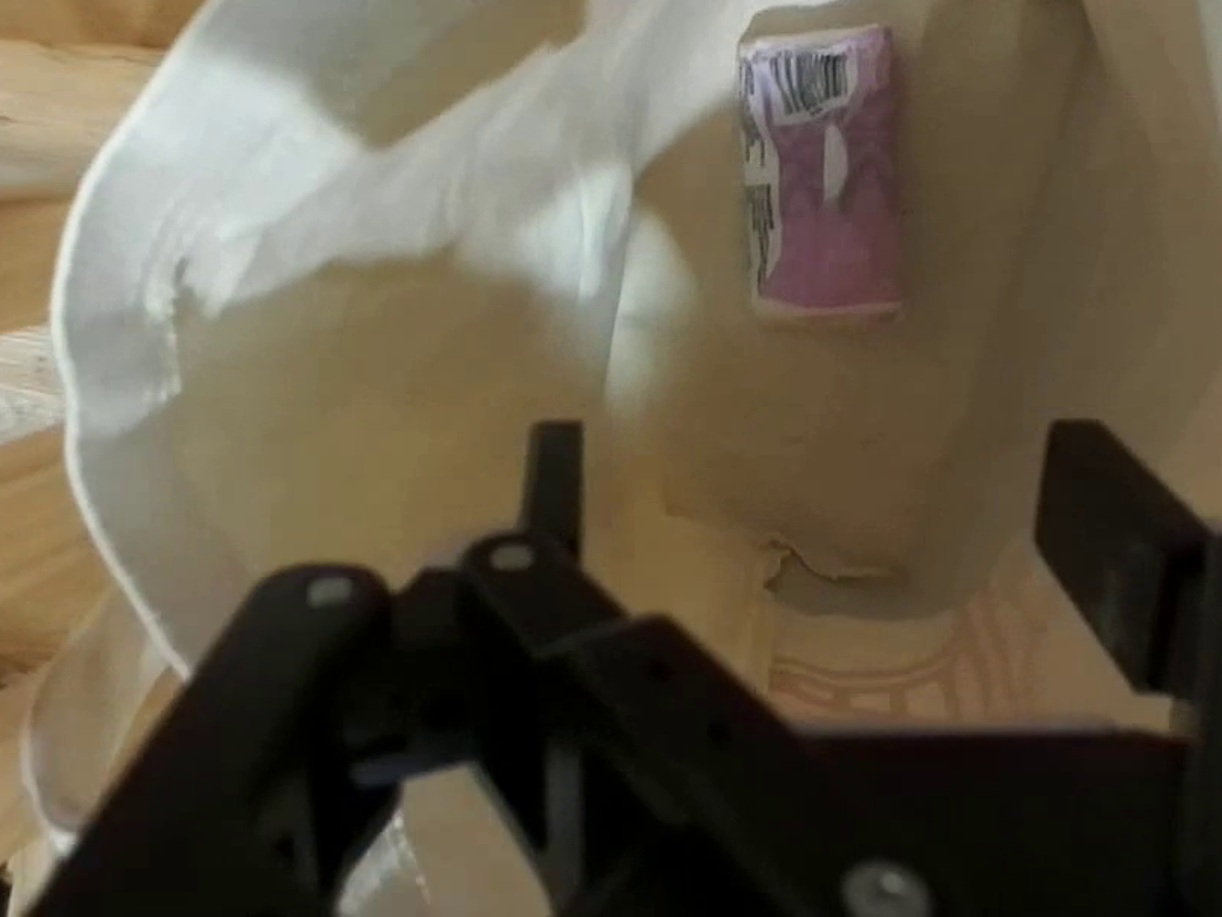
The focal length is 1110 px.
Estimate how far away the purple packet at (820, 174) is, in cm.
43.0
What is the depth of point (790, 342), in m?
0.456
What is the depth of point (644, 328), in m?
0.461
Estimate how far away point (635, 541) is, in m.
0.459
